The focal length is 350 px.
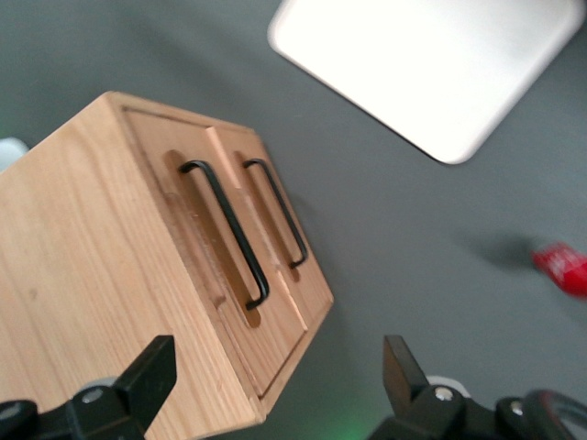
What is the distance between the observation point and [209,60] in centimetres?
64.6

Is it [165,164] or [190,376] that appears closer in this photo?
[190,376]

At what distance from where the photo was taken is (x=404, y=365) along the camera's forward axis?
11.2cm

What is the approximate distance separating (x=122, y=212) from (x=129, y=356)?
144 millimetres

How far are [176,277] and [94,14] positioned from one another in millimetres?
678

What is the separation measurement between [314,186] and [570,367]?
1.608 feet

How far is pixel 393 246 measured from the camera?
0.595 metres

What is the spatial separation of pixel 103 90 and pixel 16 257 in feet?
1.550

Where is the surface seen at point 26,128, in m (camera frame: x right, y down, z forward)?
(-0.623, -0.210, 0.802)

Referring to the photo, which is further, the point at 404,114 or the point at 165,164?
the point at 404,114

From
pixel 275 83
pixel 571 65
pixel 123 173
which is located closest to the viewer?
pixel 123 173

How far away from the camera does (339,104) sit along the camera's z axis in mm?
588

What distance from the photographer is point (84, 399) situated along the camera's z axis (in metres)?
0.096

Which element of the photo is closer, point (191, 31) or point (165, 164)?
point (165, 164)

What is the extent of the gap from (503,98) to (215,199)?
44.0 centimetres

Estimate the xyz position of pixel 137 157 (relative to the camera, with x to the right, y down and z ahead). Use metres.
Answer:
(-0.148, -0.058, 0.325)

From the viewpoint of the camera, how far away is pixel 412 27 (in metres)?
0.538

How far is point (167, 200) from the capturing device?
337mm

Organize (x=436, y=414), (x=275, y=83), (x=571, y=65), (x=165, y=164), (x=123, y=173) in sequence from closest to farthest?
(x=436, y=414), (x=123, y=173), (x=165, y=164), (x=571, y=65), (x=275, y=83)

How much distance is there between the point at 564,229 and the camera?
0.516 meters

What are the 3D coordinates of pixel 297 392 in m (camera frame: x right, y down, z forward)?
(0.000, 0.337, 0.687)

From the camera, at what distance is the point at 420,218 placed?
1.887 feet

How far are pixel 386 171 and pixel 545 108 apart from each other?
238 mm
